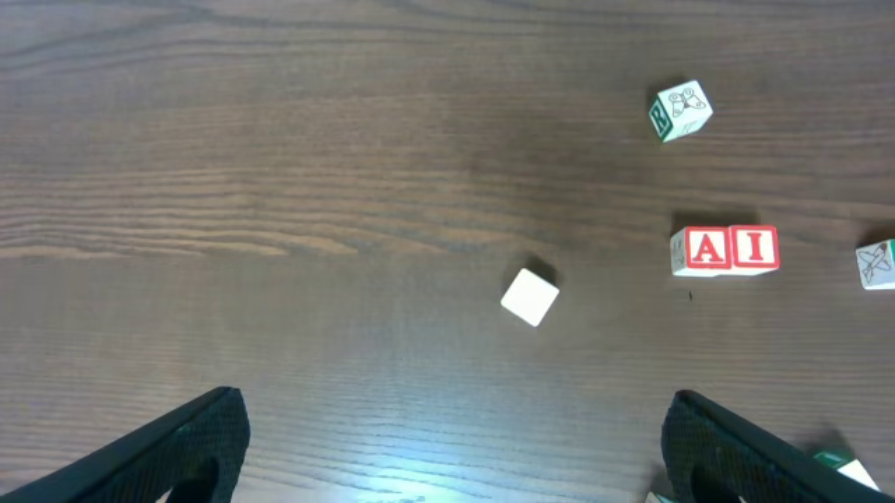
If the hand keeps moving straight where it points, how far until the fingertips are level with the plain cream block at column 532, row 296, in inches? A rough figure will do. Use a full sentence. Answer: Along the gripper's pointing direction, the plain cream block at column 532, row 296 lies ahead of the fingertips by 8 in.
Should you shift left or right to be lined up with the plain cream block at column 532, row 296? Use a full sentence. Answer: In the photo, the plain cream block at column 532, row 296 is found to the right of the gripper.
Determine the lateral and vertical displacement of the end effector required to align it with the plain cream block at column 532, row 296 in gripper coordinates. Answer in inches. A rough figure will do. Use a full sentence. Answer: It's 2 in right and 4 in down in the gripper's frame.
